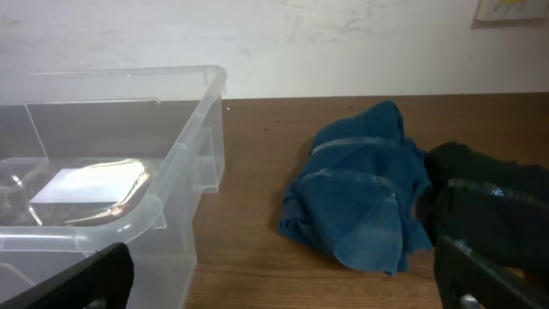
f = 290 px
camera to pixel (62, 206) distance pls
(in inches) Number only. 14
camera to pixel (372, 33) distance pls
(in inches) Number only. 21
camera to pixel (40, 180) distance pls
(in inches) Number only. 16
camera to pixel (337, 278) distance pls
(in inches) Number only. 11
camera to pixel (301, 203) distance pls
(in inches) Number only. 11
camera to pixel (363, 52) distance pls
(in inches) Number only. 22
